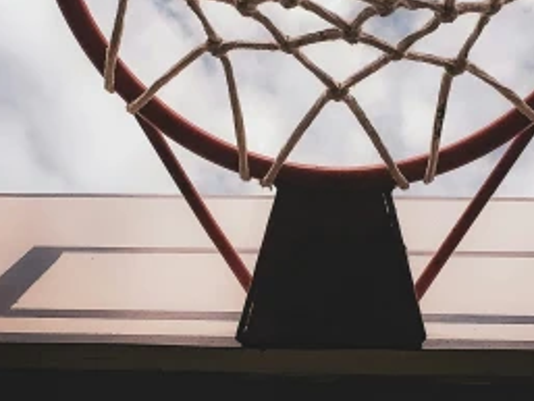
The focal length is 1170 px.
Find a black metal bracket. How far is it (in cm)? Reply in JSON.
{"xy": [331, 275], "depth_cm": 84.2}
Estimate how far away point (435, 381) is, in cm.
83.4
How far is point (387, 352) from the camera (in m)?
0.834
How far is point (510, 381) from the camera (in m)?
0.835
